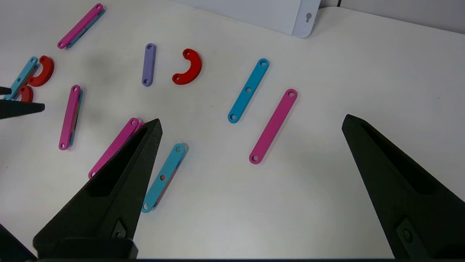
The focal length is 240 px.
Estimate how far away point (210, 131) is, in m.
0.385
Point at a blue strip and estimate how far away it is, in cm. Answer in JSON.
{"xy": [244, 97], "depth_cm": 37.9}
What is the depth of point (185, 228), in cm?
35.3
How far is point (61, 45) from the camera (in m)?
0.507
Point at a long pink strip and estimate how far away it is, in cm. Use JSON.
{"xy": [73, 100], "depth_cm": 45.8}
